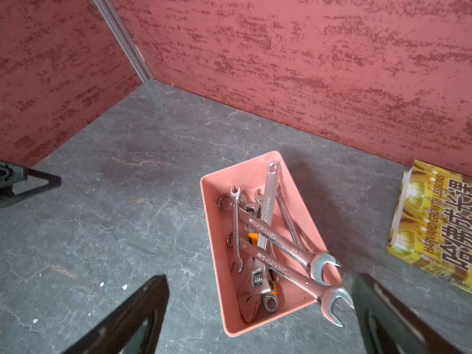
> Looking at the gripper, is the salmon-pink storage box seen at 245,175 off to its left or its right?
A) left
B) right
A
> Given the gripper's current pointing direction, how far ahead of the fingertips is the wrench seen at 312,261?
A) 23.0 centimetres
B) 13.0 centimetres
B
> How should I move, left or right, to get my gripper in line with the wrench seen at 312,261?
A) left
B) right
B
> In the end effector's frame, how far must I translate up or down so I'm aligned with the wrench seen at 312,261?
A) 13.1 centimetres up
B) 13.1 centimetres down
B
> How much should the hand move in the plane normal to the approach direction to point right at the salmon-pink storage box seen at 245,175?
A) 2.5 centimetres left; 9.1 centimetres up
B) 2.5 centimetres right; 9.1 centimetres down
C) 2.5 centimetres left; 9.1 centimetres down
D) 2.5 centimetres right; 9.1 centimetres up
C
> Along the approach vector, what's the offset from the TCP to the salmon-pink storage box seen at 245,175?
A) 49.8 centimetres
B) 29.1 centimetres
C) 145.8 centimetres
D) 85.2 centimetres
B
